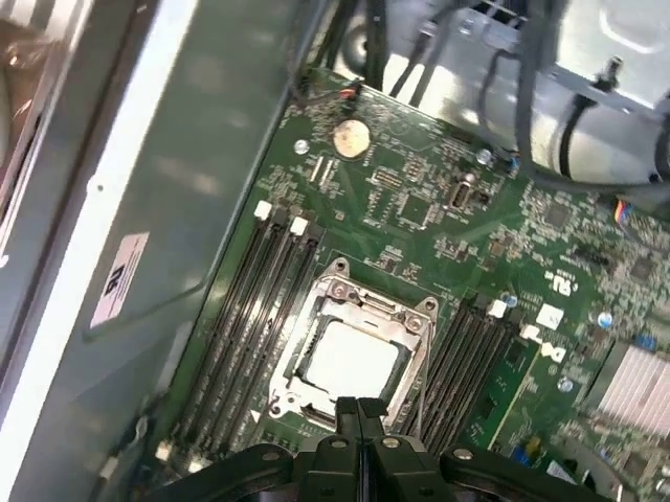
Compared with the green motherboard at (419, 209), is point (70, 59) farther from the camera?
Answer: nope
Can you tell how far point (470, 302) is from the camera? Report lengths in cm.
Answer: 22.9cm
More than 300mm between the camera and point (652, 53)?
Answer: nope
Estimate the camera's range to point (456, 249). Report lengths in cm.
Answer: 23.9cm
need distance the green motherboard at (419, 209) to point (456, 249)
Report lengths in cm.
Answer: 3.2cm
